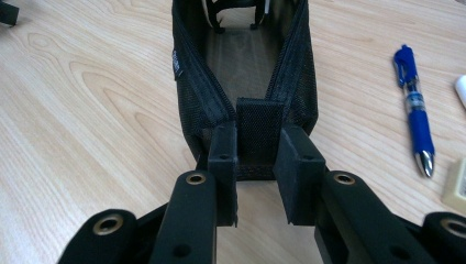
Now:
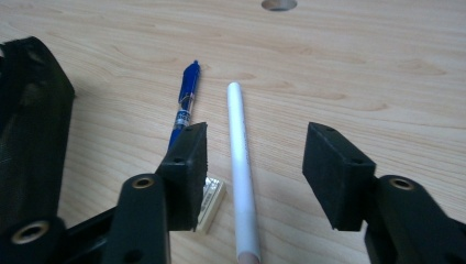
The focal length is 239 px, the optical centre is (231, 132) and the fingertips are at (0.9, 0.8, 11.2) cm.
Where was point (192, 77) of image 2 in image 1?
[411, 61]
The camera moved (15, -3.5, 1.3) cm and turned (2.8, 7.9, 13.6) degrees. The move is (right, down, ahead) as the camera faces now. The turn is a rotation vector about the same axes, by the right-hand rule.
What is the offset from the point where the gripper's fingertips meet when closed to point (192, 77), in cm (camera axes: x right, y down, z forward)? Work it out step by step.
Match in image 1: (411, 61)
Lens distortion: small
With the camera's turn undone = (411, 61) rotated by (-2.8, -7.9, -13.6) degrees = (344, 46)
Disparity in x = 344 - 192 = 152 px
Pixels from centre = 344 - 231 = 113 px
Depth = (focal length · move right - pixels from centre · move ahead) / disparity = (239 · 15 - 113 · 1.3) / 152 = (3585 - 146.9) / 152 = 3438.1 / 152 = 22.6 cm
Right of the camera = (x - centre x) · depth / focal length = (192 - 231) · 22.6 / 239 = -3.7 cm
Down from the camera = (y - centre y) · depth / focal length = (77 - 132) · 22.6 / 239 = -5.2 cm
Offset = (right, down, depth) - fingertips = (-3.7, -5.2, 22.6) - (0.9, 0.8, 11.2) = (-4.6, -6.0, 11.4) cm
If I closed now, would that point be between the fingertips? no
